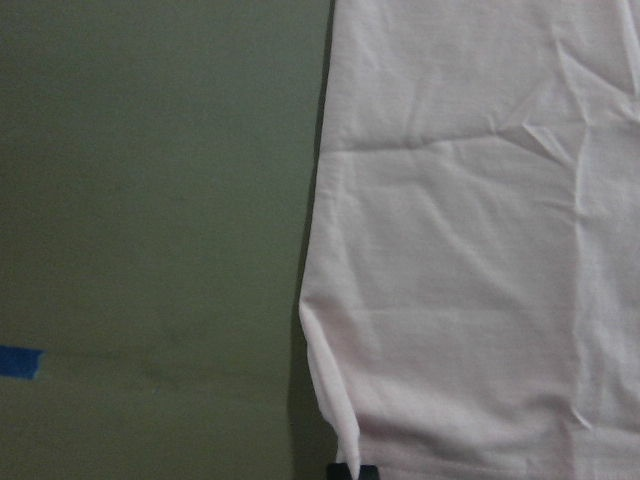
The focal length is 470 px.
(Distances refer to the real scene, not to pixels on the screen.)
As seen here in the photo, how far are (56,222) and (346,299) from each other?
0.110 metres

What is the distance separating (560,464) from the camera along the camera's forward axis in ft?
0.588

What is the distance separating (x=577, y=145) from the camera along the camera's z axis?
19.3cm

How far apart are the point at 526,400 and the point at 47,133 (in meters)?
0.208

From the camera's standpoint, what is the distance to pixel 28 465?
160mm

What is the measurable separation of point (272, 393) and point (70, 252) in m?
0.090

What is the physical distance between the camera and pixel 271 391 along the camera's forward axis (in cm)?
17.1

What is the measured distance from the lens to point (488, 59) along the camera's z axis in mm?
193

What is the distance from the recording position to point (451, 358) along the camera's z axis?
17.9 cm

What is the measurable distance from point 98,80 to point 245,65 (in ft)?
0.182

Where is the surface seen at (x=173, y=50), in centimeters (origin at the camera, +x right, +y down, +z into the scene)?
(-5.7, -7.4, 18.0)

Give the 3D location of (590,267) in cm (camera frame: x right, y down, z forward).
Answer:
(11.0, 1.0, 18.9)

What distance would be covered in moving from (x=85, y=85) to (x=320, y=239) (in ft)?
0.347

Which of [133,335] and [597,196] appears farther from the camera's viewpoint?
[597,196]

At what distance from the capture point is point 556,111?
0.194 m

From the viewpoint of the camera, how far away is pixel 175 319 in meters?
0.170

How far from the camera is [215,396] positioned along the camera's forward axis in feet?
0.555

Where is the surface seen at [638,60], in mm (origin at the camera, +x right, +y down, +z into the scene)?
(138, -79, 200)

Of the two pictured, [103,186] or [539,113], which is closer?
[103,186]

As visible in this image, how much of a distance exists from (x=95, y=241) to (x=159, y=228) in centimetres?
2.3
